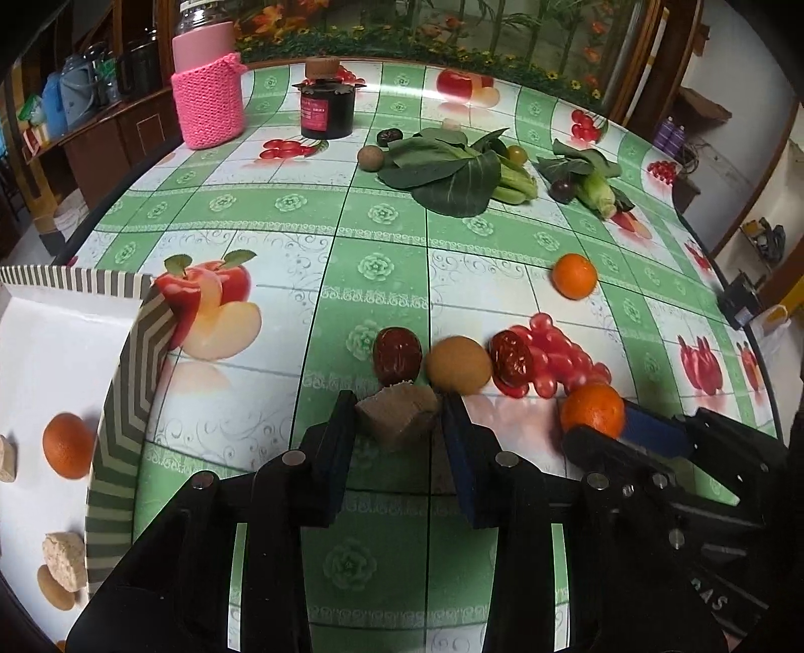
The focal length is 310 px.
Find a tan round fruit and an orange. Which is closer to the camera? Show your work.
Tan round fruit: pixel (456, 363), depth ≈ 12.3 cm
Orange: pixel (573, 273), depth ≈ 16.9 cm
Compare the depths: 12.3 < 16.9
Answer: tan round fruit
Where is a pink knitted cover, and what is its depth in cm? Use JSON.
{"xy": [207, 96], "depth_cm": 20.0}
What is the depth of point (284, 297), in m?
0.155
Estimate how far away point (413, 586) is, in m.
0.089
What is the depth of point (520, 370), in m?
0.135
